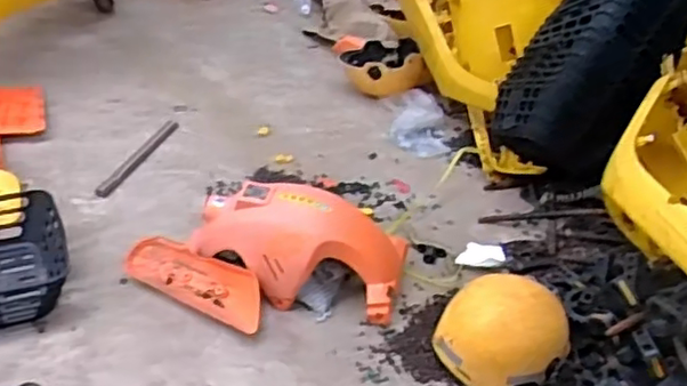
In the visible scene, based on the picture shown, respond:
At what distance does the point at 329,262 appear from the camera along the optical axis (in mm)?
1519

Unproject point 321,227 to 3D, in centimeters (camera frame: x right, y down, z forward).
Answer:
(-4.5, 7.0, 147.0)

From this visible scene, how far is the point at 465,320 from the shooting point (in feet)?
4.507

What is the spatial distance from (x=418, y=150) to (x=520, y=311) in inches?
38.20

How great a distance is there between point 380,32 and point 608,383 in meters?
1.815

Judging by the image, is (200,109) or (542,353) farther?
(200,109)

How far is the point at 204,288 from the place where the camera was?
155.9 cm

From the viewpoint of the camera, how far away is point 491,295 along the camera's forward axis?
1369 millimetres

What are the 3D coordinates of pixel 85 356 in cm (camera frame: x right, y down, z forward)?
(-48.7, 30.9, 136.9)

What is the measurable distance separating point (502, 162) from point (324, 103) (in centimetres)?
68.2

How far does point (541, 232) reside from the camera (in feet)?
6.385

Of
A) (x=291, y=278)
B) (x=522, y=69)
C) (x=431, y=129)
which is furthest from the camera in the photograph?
(x=431, y=129)

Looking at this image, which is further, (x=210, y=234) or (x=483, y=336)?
(x=210, y=234)

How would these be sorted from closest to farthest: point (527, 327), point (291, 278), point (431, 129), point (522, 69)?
point (527, 327) → point (291, 278) → point (522, 69) → point (431, 129)

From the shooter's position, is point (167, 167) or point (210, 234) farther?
point (167, 167)

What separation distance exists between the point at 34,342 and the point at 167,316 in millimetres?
249

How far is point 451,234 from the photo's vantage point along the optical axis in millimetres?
1878

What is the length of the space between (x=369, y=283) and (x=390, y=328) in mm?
104

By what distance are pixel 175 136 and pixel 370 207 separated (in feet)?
2.245

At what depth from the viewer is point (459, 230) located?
6.269ft

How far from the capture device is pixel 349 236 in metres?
1.493

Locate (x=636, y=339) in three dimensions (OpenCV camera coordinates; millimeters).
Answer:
(545, 273, 1353)

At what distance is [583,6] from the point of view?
6.227 feet
